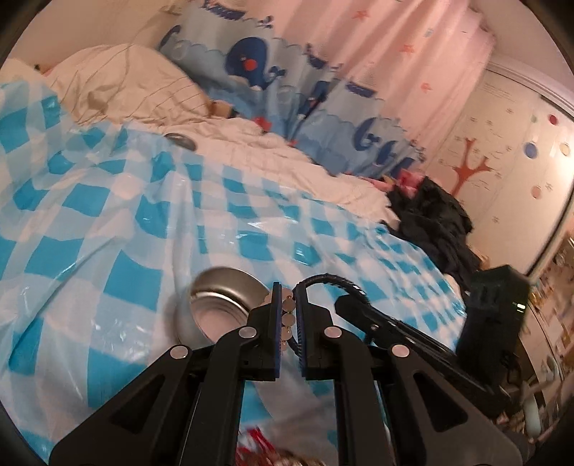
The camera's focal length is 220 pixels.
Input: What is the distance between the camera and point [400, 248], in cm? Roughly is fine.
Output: 77
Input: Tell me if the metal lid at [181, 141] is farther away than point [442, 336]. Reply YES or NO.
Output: YES.
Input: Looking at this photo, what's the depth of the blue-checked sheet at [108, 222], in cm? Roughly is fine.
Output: 18
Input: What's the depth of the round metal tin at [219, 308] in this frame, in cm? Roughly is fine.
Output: 21
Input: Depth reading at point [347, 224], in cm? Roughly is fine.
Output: 59
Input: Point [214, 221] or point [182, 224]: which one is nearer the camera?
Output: point [182, 224]
